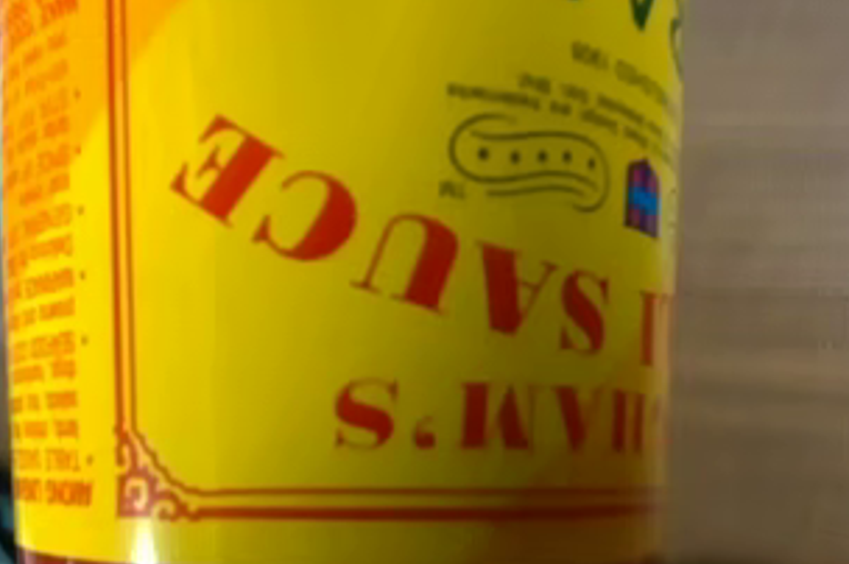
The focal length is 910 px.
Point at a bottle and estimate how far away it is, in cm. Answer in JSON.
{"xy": [339, 6], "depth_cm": 6.1}
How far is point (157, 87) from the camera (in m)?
0.064
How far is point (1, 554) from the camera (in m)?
0.442
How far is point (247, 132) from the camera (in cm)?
6.2
